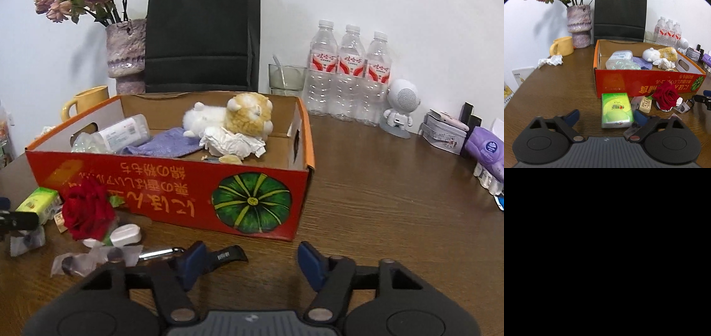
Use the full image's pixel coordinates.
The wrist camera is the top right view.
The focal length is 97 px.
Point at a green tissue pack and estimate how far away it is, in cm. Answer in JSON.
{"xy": [616, 111], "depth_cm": 15.2}
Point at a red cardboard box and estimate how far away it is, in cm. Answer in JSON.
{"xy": [633, 82], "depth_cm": 17.3}
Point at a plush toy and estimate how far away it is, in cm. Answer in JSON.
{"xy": [662, 54], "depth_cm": 29.7}
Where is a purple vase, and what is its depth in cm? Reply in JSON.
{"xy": [579, 25], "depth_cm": 38.8}
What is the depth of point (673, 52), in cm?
25.3
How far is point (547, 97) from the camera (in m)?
0.20
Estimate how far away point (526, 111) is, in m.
0.16
